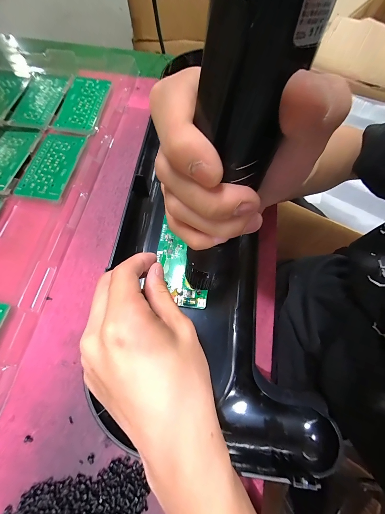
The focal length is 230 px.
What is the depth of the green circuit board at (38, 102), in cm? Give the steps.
Endpoints: (54, 76), (25, 127)
Physical size ≈ 9.1 cm
Apparent size = √((54 − 25)² + (127 − 76)²) = 59 px
Depth = focal length × physical size / apparent size = 230 × 9.1 / 59 = 35.5 cm
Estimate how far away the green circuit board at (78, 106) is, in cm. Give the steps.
Endpoints: (92, 78), (71, 132)
Physical size ≈ 8.8 cm
Apparent size = √((92 − 71)² + (132 − 78)²) = 58 px
Depth = focal length × physical size / apparent size = 230 × 8.8 / 58 = 34.9 cm
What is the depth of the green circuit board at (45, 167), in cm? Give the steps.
Endpoints: (13, 193), (86, 137)
Physical size ≈ 12.0 cm
Apparent size = √((86 − 13)² + (193 − 137)²) = 92 px
Depth = focal length × physical size / apparent size = 230 × 12.0 / 92 = 30.0 cm
